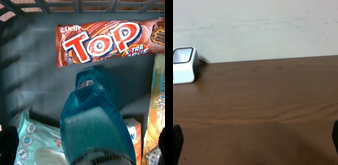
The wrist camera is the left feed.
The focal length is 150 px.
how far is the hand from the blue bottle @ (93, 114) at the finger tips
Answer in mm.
29 mm
